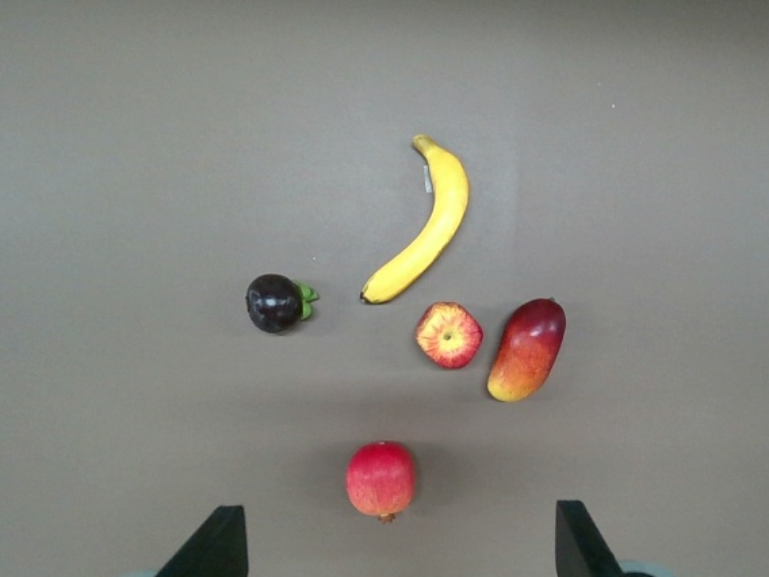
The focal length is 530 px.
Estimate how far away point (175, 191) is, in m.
0.577
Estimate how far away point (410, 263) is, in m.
0.558
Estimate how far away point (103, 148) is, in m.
0.570
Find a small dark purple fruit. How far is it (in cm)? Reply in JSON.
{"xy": [278, 300], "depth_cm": 54.4}
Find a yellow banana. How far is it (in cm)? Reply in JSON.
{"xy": [408, 266], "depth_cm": 55.9}
